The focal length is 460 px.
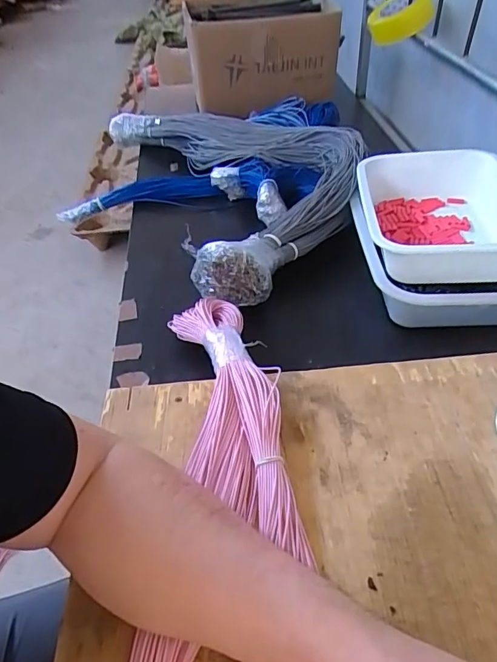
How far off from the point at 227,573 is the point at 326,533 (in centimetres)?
13.1

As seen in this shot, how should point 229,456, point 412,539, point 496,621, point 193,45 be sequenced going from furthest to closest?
point 193,45, point 229,456, point 412,539, point 496,621

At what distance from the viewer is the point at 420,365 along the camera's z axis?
0.518 m

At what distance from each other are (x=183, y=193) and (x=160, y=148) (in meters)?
0.224

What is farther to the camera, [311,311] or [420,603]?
[311,311]

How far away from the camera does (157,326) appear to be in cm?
64.6

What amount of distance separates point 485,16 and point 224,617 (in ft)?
2.982

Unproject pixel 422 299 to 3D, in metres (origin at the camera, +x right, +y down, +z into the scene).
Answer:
(0.213, -0.039, 0.561)

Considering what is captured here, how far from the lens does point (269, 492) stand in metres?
0.400

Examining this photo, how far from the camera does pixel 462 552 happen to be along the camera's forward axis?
0.375 meters

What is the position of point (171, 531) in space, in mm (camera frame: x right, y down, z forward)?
(-53, 138, 315)

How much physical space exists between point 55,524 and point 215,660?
15.4cm

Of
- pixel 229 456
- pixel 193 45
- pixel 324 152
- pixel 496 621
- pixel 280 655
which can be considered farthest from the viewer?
pixel 193 45

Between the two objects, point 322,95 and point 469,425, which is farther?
point 322,95

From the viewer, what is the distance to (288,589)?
279 millimetres

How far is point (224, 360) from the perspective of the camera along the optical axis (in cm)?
51.1

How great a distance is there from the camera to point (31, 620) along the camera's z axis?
447 millimetres

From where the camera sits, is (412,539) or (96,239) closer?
(412,539)

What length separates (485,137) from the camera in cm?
94.5

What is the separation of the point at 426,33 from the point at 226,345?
0.794m

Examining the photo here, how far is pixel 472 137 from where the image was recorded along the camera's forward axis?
3.224 ft

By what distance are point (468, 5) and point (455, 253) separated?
2.369 ft

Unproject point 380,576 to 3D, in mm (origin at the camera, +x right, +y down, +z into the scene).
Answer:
(106, 197, 367)
